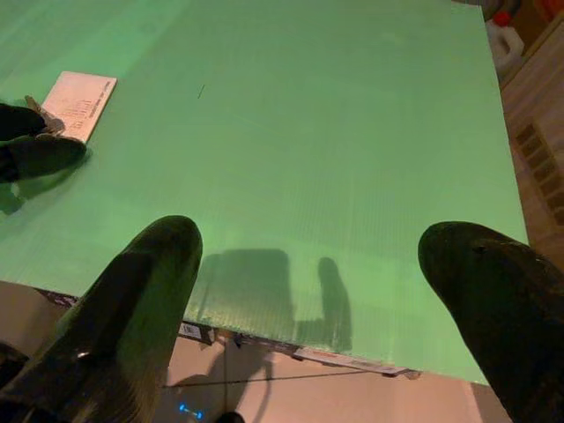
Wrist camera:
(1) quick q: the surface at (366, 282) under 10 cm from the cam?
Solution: No.
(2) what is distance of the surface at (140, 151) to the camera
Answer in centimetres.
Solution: 29.3 cm.
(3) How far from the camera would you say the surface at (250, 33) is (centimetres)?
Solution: 38.2 cm.
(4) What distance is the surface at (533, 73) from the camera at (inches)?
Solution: 30.8 in.
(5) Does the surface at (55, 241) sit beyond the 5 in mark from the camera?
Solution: Yes.
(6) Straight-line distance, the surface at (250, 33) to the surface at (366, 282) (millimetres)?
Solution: 289 mm.
